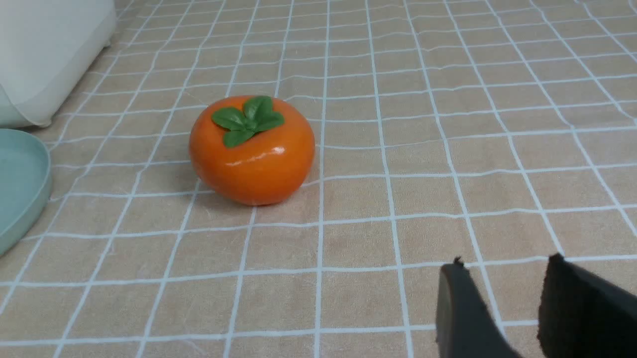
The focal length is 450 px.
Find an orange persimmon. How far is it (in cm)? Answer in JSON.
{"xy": [252, 149], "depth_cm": 29.1}
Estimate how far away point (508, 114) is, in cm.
37.8
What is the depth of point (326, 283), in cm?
27.2
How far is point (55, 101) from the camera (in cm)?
42.9
